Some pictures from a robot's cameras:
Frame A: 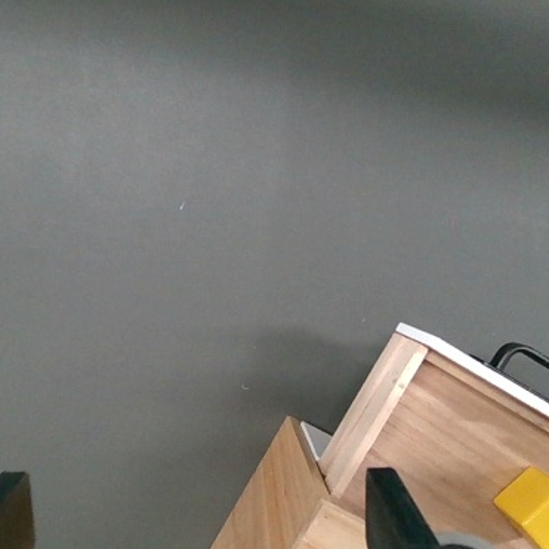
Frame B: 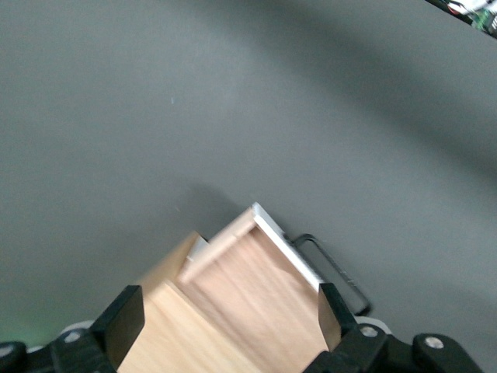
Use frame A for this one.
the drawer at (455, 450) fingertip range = 40.9 centimetres
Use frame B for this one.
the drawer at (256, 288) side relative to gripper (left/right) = right
